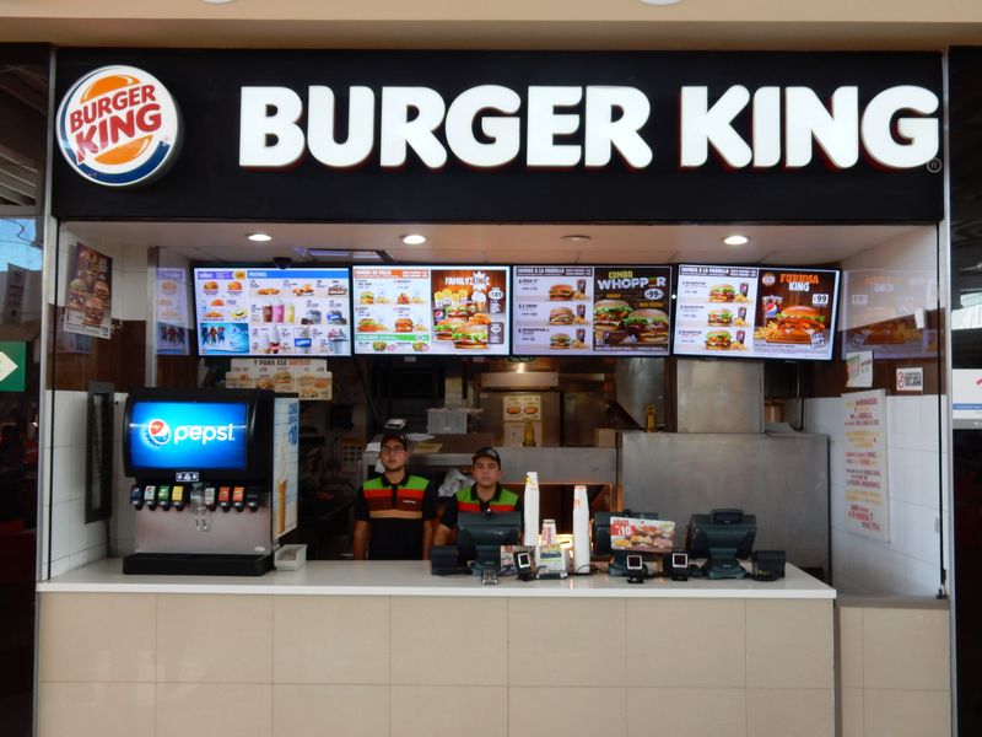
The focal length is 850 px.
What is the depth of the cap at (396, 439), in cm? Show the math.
Opposite edges: (380, 441), (408, 442)
Actual size ~ 18.1 cm
Apparent size = sqrt((408 - 380)**2 + (442 - 441)**2) = 28 px
Depth = focal length * actual size / apparent size = 850 * 18.1 / 28 = 549.5 cm
